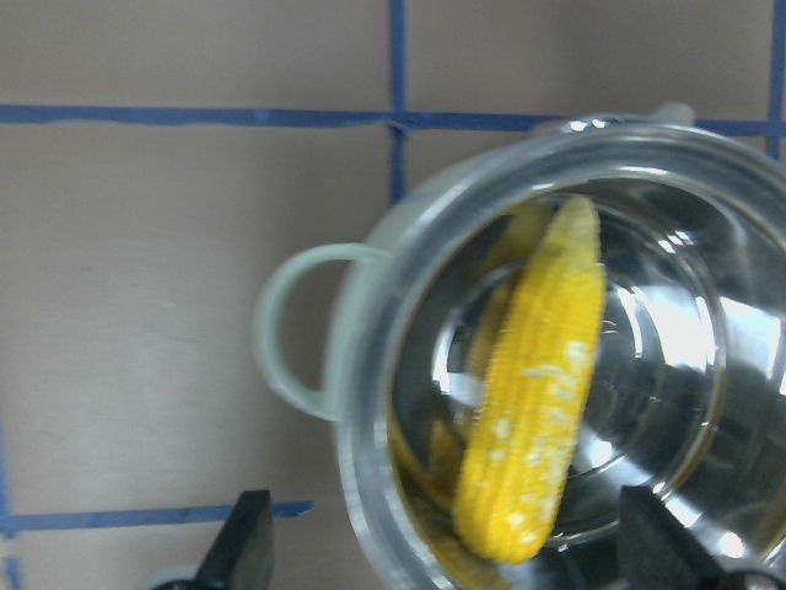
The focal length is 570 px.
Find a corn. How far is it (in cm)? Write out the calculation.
Location: (538, 374)
Opposite edges: (491, 558), (583, 198)
Span in the image = √((583 - 491)² + (558 - 198)²) = 372 px
Real span ≈ 18.4 cm
Depth = focal length · real span / span in the image = 570 · 18.4 / 372 = 28.2 cm
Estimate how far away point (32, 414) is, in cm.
33.9
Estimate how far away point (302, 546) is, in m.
0.37
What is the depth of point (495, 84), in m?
0.34
